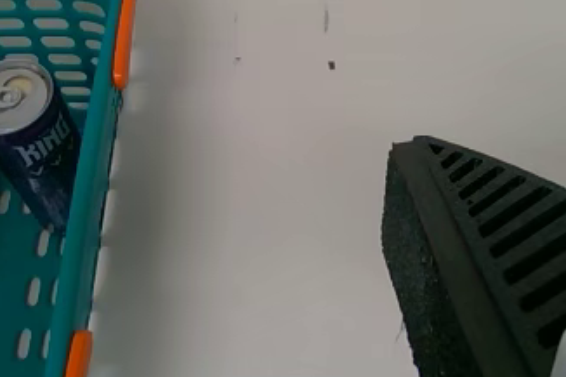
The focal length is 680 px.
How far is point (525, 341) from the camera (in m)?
0.075
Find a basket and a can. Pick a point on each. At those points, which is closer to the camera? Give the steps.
Basket: pixel (87, 197), depth: about 30.8 cm
Can: pixel (40, 139), depth: about 40.4 cm
Comparison: 30.8 < 40.4
Answer: basket
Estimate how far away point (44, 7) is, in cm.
47.0
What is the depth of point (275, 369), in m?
0.324
